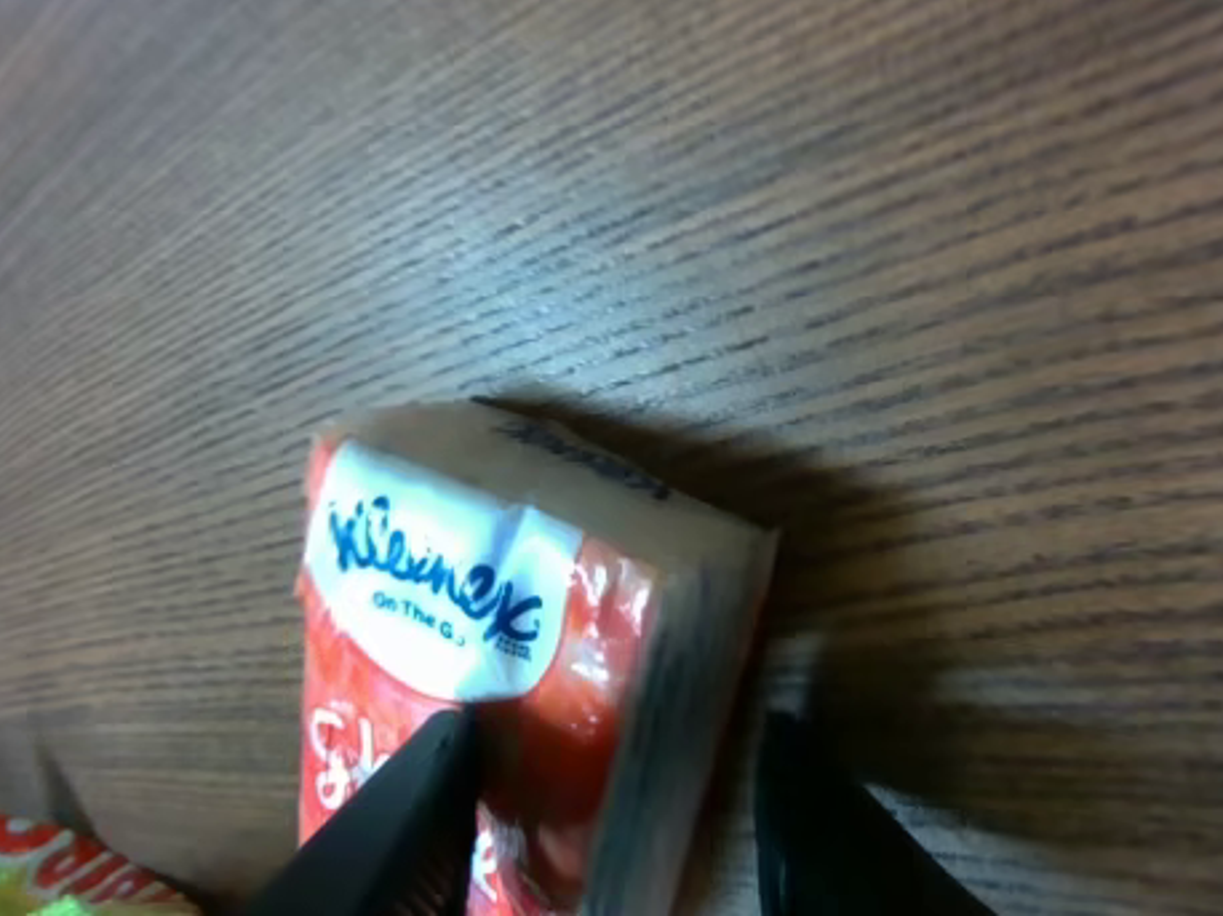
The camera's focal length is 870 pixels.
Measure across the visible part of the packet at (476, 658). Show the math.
True span: about 5.4 cm
Opposite edges: (306, 611), (720, 727)
Span in the image = sqrt((720 - 306)^2 + (727 - 611)^2) = 430 px
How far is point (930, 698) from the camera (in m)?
0.09
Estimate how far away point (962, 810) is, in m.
0.09
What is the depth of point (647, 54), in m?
0.10
